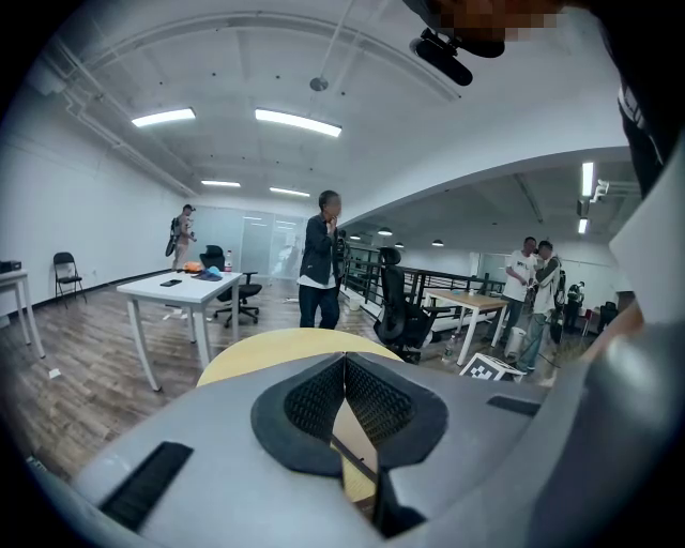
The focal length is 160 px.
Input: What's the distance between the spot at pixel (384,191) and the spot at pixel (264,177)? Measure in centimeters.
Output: 430.9
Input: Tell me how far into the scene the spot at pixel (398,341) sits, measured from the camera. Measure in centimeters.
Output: 130.1
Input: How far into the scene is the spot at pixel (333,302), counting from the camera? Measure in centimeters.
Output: 146.6
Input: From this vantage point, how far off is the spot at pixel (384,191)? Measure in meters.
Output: 2.943
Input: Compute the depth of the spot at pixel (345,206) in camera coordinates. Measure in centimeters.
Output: 494.9
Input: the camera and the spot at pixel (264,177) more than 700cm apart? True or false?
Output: false
